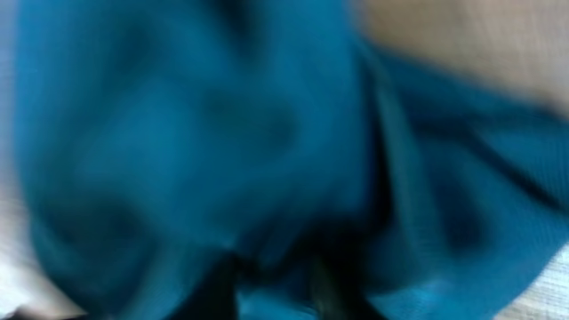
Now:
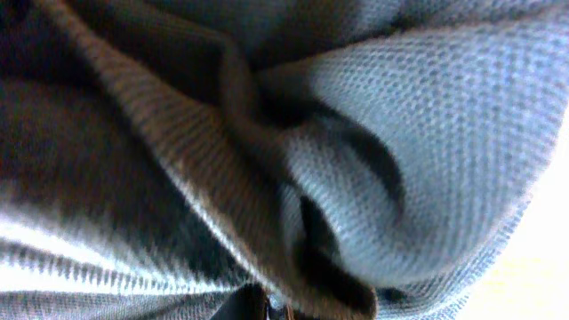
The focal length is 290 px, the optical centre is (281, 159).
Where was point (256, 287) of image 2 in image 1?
on the gripper
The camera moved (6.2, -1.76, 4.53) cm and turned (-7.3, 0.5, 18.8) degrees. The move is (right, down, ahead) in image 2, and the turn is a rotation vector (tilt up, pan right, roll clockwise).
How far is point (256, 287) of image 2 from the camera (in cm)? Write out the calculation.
In image 1: it moves with the camera, so can't triangulate
Estimated depth ≈ 6.9 cm
